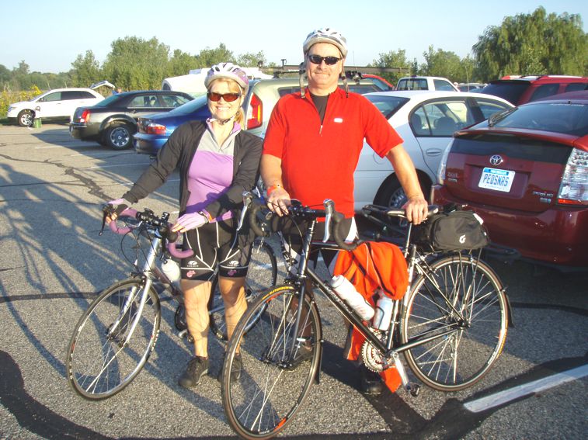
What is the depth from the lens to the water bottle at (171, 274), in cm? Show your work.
Edge pixels: (161, 263), (179, 285)
Physical size parallel to the image plane ~ 16.7 cm
Size in the image = sqrt((179 - 161)**2 + (285 - 263)**2) = 28 px
Focal length ~ 540 px
Distance from the camera = focal length * physical size / size in the image = 540 * 16.7 / 28 = 322.1 cm
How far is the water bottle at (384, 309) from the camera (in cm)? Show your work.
Edge pixels: (383, 292), (376, 329)
Physical size parallel to the image plane ~ 20.5 cm
Size in the image = sqrt((383 - 376)**2 + (329 - 292)**2) = 38 px
Distance from the camera = focal length * physical size / size in the image = 540 * 20.5 / 38 = 291.3 cm
